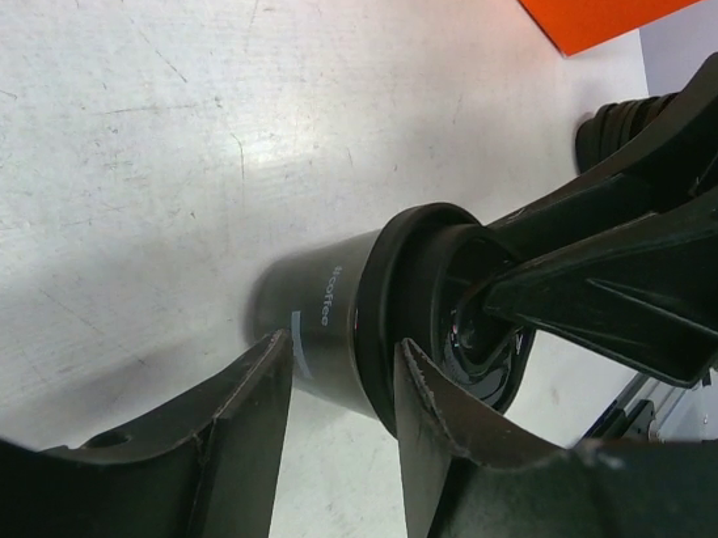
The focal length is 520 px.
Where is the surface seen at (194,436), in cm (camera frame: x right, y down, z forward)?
(-2.4, 2.5, 7.4)

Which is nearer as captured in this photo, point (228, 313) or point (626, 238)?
point (626, 238)

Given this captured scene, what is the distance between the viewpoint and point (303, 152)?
0.266 m

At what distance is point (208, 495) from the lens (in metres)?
0.072

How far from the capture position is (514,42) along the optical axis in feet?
1.342

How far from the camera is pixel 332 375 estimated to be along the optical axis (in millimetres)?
181

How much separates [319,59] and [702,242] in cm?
20.0

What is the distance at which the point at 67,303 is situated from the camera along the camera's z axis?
0.189 m

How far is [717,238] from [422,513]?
0.144 m

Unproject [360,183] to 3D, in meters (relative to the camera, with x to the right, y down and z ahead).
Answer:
(0.001, -0.048, 0.291)

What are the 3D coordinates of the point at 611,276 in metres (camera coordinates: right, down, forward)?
(0.087, 0.003, 0.176)

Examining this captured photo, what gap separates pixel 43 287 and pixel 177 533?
0.157 meters

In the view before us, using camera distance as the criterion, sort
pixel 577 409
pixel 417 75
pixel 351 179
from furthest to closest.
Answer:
1. pixel 577 409
2. pixel 417 75
3. pixel 351 179

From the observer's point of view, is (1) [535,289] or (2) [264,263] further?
(2) [264,263]

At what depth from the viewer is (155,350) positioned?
0.209m

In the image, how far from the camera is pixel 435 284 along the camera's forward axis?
0.159 m

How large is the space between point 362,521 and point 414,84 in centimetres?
26.2

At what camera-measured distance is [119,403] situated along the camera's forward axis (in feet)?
0.652

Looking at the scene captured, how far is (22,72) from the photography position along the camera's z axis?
0.604ft

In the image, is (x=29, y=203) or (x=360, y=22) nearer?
(x=29, y=203)

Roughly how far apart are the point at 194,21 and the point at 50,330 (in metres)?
0.145

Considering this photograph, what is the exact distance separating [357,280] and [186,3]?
152 mm

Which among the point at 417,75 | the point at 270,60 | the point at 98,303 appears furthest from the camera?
the point at 417,75
